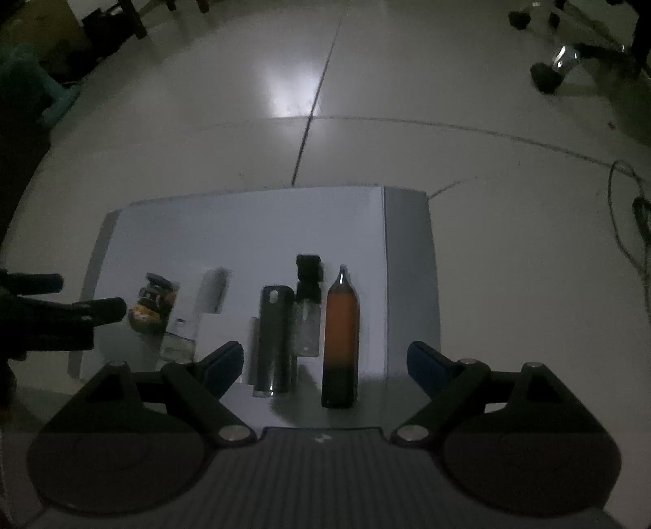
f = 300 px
Query: What's the camera's distance to the dark cylinder at (274, 337)? Use a full sentence.
Result: From the viewpoint of this photo, the dark cylinder at (274, 337) is 250 millimetres away.
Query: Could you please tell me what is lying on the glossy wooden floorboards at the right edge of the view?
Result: A dark cable, but the floor is pale tile.
Query: For this image, determine the depth of the white tiled floor at (365, 81). Use a full sentence.
Result: The white tiled floor at (365, 81) is at a depth of 402 millimetres.
Query: Can you tell how far the black cap at (309, 300) is from the camera? Use a full sentence.
Result: As far as I can tell, the black cap at (309, 300) is 271 millimetres from the camera.
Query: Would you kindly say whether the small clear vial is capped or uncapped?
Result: Capped.
Query: Depth order question: does the surface at (496, 175) come after the orange pointed bottle at (341, 337) going away from the camera?
Result: Yes.
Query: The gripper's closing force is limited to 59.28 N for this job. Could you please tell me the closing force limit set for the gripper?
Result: 59.28 N
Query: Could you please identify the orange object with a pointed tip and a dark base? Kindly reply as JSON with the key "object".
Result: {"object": "bottle"}
